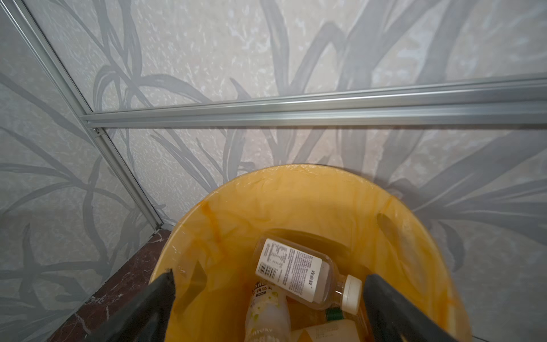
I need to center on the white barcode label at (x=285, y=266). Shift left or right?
right
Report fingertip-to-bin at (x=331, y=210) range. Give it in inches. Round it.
9 inches
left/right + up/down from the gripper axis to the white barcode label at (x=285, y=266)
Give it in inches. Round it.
right: 1 inch, down: 4 inches
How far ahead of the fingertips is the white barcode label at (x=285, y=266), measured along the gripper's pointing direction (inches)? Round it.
3 inches
